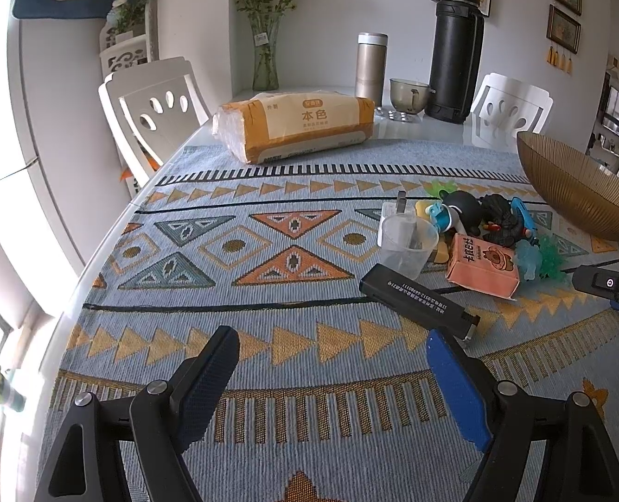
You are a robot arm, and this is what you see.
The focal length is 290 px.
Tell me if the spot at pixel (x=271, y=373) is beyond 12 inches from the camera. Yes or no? no
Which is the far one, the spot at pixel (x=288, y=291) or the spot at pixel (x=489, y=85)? spot at pixel (x=489, y=85)
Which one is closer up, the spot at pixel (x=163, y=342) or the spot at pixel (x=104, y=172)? spot at pixel (x=163, y=342)
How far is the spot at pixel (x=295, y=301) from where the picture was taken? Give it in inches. 7.2
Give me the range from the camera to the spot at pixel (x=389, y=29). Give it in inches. 29.9
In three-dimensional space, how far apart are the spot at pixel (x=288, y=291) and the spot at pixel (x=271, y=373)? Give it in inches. 2.4
